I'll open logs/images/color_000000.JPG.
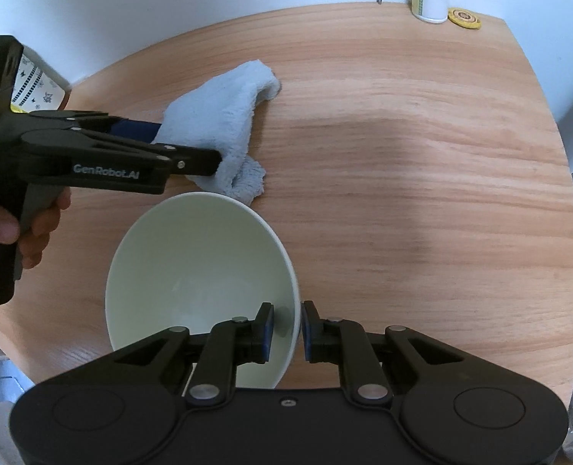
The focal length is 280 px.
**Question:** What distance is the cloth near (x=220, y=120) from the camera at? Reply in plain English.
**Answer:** About 23 centimeters.

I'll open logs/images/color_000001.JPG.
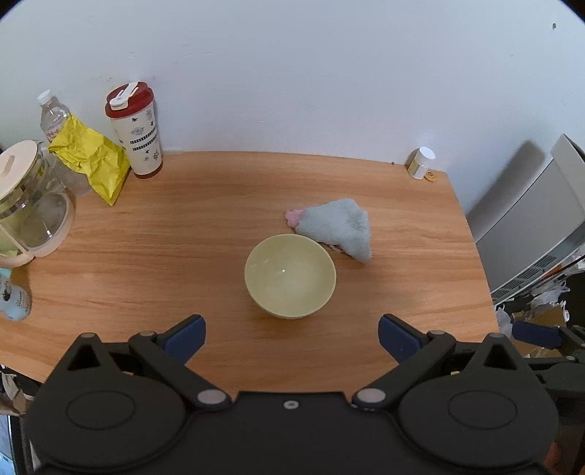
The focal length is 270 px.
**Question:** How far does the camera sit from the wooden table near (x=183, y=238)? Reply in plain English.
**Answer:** Depth: 44 centimeters.

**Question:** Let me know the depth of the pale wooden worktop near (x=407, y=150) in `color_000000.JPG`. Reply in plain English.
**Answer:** About 23 centimeters from the camera.

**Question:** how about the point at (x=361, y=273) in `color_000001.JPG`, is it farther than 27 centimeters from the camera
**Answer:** yes

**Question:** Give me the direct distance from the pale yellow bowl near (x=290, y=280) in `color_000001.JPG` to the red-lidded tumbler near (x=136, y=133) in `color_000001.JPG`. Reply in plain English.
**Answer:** Estimated: 37 centimeters.

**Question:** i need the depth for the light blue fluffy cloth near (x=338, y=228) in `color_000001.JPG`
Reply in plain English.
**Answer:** Roughly 45 centimeters from the viewpoint.

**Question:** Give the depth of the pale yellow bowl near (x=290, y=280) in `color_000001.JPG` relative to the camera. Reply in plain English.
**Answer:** 39 centimeters from the camera.

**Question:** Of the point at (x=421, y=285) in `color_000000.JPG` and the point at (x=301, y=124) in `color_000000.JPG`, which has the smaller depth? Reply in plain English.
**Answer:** The point at (x=421, y=285) in `color_000000.JPG` is nearer the lens.

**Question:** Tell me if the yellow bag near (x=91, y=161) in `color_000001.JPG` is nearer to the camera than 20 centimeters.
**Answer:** no

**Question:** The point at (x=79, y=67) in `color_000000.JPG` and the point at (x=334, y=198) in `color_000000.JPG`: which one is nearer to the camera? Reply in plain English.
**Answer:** The point at (x=334, y=198) in `color_000000.JPG` is nearer.

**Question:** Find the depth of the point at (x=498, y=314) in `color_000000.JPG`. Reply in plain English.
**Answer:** Estimated at 18 centimeters.

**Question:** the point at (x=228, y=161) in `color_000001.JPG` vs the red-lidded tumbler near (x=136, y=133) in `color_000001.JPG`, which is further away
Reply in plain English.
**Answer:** The point at (x=228, y=161) in `color_000001.JPG` is more distant.

